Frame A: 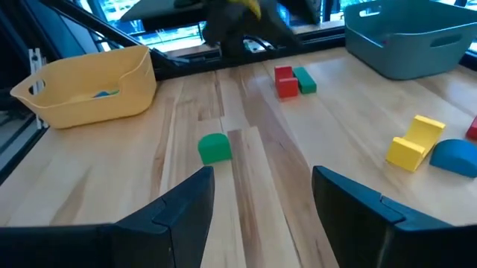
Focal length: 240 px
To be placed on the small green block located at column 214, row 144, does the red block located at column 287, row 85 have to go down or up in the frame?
down
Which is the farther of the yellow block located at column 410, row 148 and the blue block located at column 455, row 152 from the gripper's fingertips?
the blue block
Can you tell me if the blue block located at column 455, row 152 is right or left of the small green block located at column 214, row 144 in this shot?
right
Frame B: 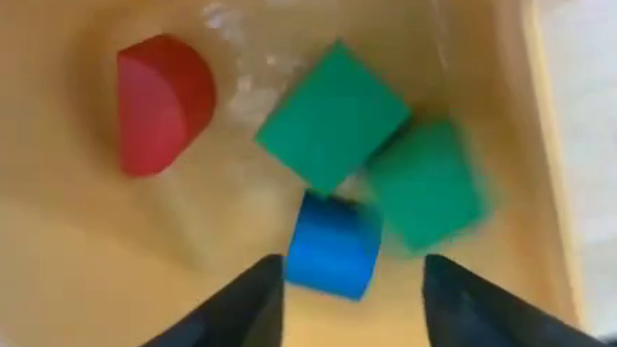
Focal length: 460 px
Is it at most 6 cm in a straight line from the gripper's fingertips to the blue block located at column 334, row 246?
yes
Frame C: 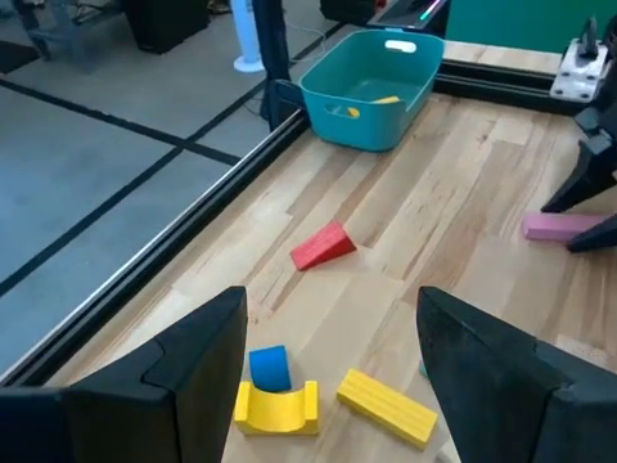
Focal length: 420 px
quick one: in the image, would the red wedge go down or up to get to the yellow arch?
down
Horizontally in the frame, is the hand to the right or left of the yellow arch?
right
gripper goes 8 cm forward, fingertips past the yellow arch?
no
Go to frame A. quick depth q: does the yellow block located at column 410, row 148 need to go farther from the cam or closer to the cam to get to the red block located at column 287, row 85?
farther
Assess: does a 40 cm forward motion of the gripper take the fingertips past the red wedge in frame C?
yes
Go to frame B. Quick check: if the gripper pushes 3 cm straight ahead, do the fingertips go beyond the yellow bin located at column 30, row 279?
yes
